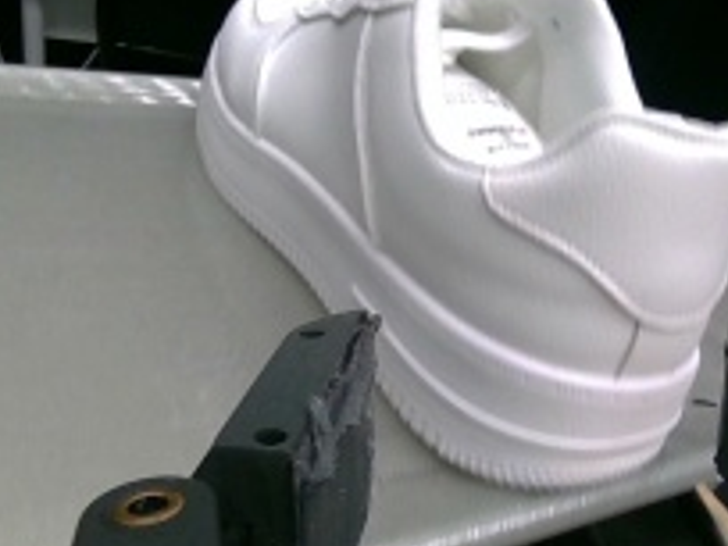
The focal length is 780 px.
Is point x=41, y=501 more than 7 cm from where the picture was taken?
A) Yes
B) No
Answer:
A
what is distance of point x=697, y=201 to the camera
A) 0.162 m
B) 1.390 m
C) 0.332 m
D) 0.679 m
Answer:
A
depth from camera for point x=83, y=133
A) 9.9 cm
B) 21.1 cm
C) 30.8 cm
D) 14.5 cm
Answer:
C
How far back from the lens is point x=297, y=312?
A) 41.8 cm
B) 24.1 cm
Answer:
B
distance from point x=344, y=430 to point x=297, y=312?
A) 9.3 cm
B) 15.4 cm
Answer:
B
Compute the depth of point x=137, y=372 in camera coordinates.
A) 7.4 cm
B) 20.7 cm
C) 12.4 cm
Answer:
B
